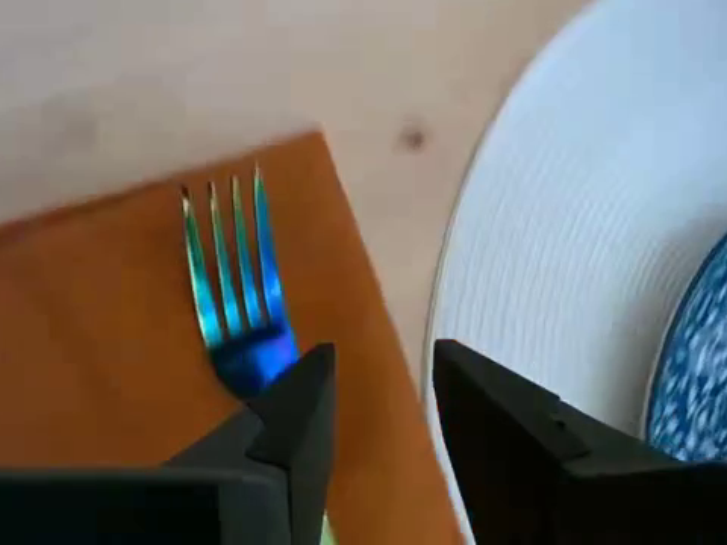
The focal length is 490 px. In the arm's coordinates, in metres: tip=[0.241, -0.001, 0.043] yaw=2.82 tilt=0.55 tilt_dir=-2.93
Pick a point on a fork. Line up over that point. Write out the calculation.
Fork: pixel (253, 350)
Going straight down, the gripper lands at: (309, 330)
Error right in the picture ≈ -0.019 m
Error up in the picture ≈ -0.003 m
Picture right, in the arm's axes = (cos(yaw), sin(yaw)) = (cos(2.82), sin(2.82)) = (-0.949, 0.316)
Picture up, in the arm's axes = (-sin(yaw), cos(yaw)) = (-0.316, -0.949)
Move = error right × picture right + error up × picture up = -0.019 × (-0.949, 0.316) + (-0.003) × (-0.316, -0.949) = (0.019, -0.003) m
Goal = tip + move = (0.241, -0.001) + (0.019, -0.003) = (0.260, -0.004) m
Distance to move = √(0.019² + (-0.003)²) = 0.019 m
Lined up already (within 0.02 m)? 0.019 < 0.02, so yes
